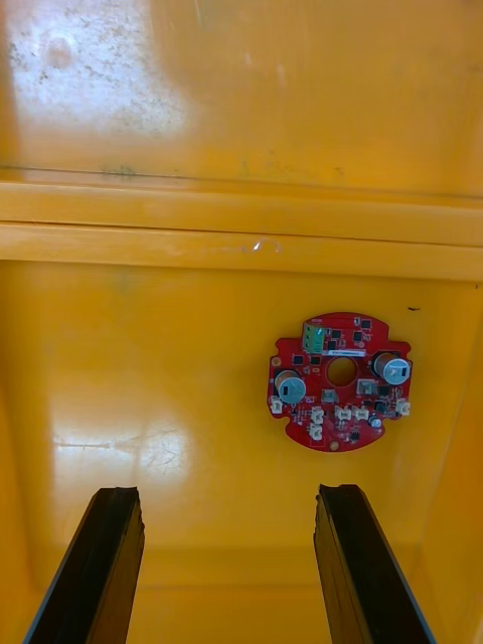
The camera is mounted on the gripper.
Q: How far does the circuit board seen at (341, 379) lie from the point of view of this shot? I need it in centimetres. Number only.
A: 25.2
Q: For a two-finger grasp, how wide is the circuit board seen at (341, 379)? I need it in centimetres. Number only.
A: 9.0
